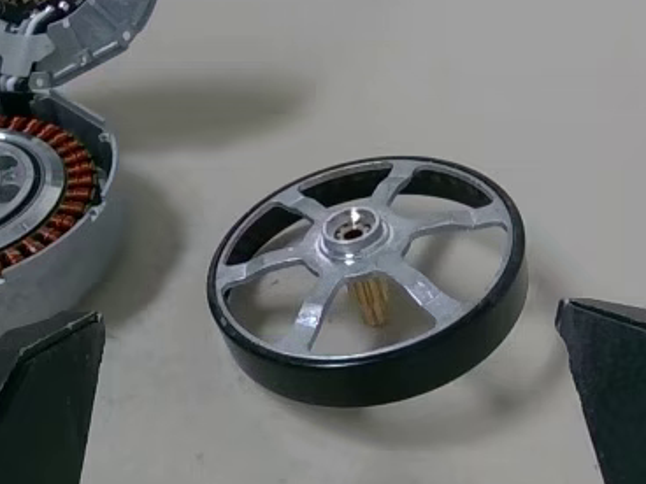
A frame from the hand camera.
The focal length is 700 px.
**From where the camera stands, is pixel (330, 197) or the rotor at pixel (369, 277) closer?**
The rotor at pixel (369, 277)

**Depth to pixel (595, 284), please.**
20.0 centimeters

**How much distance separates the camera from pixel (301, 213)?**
18.9 centimeters

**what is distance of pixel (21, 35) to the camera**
21.0 centimeters

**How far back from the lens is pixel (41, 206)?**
18.5 centimeters

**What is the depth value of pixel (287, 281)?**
19.6 centimeters

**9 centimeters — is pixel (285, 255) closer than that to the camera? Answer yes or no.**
No

